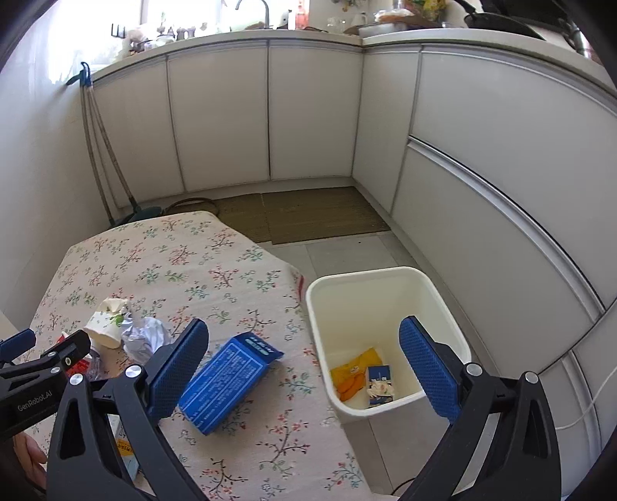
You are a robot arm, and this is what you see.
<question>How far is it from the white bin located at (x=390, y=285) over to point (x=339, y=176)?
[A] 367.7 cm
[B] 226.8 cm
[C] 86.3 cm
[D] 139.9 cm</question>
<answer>[C] 86.3 cm</answer>
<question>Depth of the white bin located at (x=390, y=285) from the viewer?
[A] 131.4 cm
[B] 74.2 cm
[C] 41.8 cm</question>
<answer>[C] 41.8 cm</answer>
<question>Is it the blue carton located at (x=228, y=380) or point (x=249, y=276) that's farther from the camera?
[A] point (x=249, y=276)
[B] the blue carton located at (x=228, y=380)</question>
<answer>[A] point (x=249, y=276)</answer>
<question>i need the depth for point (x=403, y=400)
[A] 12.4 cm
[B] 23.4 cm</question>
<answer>[B] 23.4 cm</answer>
